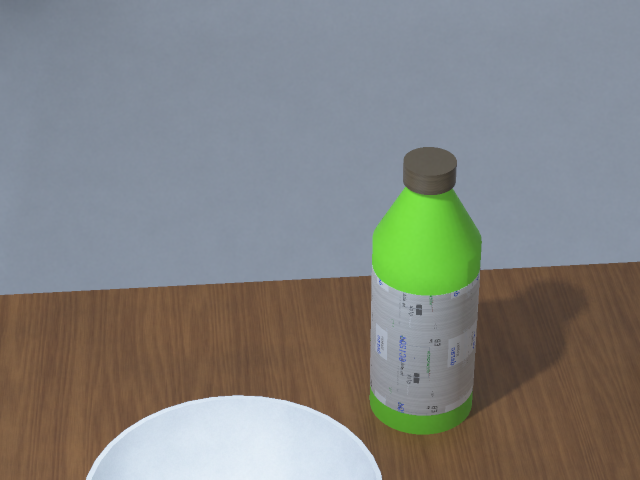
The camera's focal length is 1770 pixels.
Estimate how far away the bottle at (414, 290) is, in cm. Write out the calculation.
Physical size ≈ 6.2 cm
Endpoints: (371, 289), (478, 292)
Size in pixels = √((478 − 371)² + (292 − 289)²) = 107 px
Depth = focal length × physical size ÷ size in pixels = 1770 × 6.2 ÷ 107 = 102.6 cm
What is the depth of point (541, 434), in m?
1.065
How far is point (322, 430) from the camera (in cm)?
100.8
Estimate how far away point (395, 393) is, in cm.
105.3
